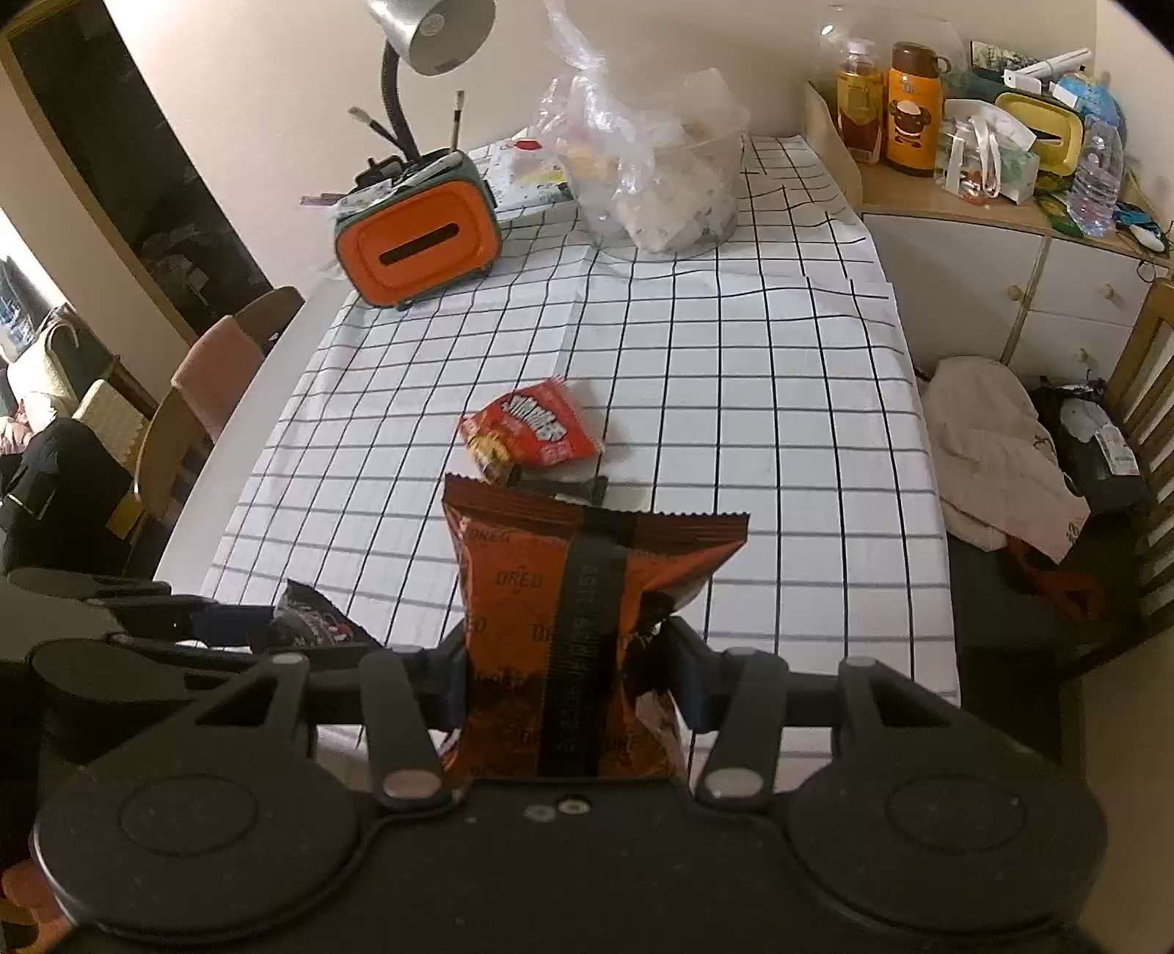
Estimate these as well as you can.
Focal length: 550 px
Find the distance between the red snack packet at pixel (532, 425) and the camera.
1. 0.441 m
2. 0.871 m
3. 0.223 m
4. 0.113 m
1
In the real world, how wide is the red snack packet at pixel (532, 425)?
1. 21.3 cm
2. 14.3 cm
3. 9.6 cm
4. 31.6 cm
3
